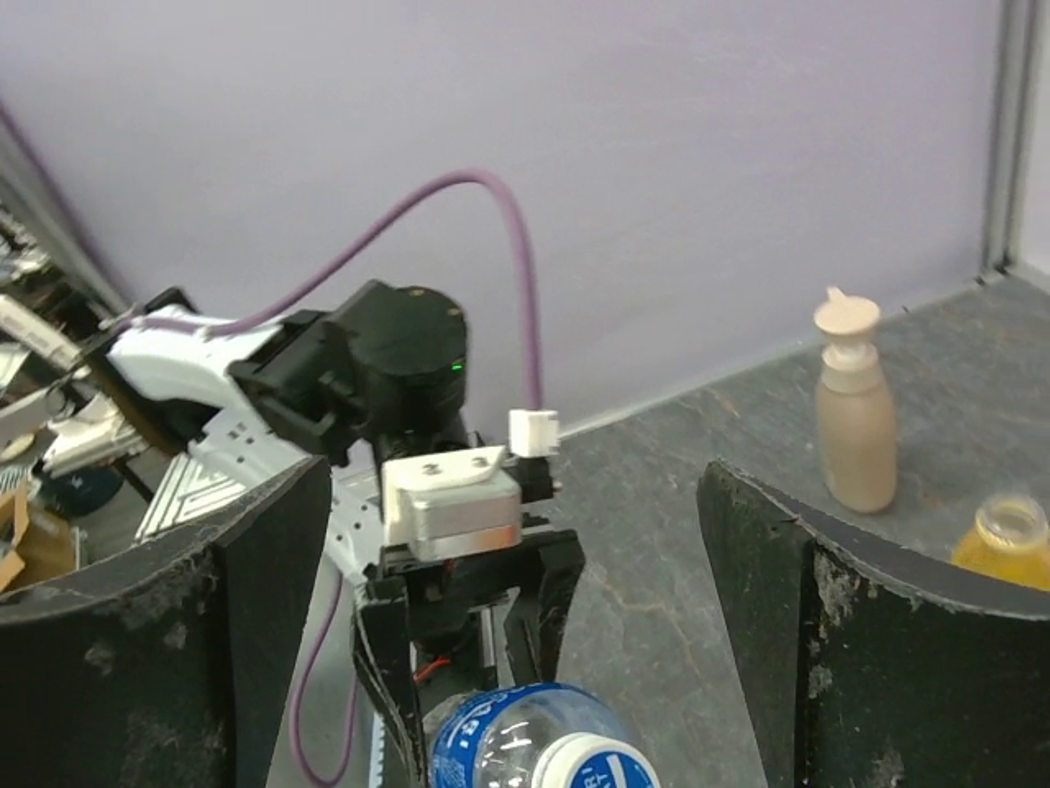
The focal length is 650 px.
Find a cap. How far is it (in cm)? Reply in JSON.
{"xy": [581, 759], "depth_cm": 16.9}
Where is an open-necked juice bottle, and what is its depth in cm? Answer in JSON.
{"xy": [1004, 545], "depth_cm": 33.7}
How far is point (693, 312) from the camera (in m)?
0.837
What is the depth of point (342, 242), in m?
0.738
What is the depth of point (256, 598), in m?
0.107
